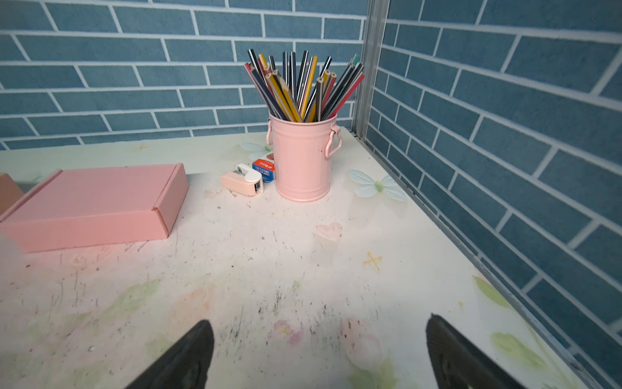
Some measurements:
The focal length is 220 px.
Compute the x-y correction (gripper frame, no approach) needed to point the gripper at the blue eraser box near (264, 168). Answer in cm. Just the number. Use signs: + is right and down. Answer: -8.7, 3.4
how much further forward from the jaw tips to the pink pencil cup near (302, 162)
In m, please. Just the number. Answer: 0.236
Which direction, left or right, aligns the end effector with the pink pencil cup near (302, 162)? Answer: left
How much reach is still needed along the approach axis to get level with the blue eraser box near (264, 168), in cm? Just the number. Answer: 30.9
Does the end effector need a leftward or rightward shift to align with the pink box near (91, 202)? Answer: left
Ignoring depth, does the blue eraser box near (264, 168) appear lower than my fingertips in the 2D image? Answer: no
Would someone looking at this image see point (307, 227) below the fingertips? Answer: no
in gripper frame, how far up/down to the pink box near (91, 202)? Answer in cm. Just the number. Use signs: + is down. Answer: 2.9
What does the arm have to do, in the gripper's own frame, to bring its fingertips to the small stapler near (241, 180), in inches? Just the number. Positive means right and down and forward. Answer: -4.4, 1.4, 10.1
